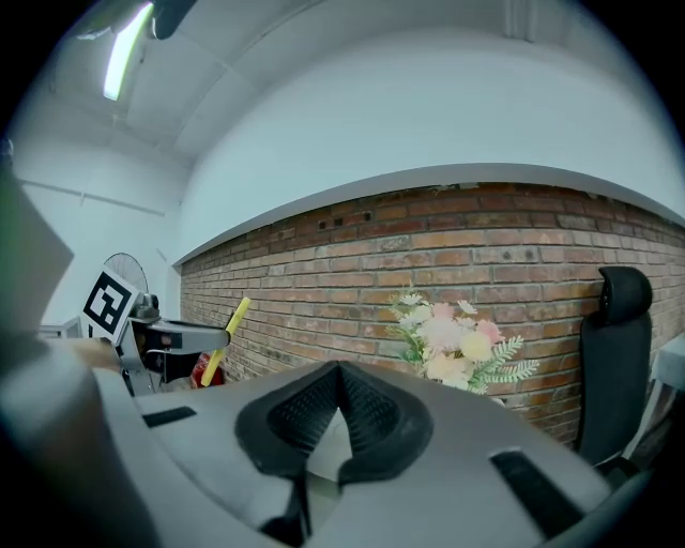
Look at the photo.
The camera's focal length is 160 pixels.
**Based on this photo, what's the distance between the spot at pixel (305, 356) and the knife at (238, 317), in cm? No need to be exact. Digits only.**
50

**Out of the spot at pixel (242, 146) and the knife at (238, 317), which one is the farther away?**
spot at pixel (242, 146)

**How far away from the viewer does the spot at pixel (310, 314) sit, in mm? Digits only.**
628

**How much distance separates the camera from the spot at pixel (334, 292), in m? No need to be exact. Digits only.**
0.59

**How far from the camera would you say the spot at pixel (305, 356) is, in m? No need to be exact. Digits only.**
0.62

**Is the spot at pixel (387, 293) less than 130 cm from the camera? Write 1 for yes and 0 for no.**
1

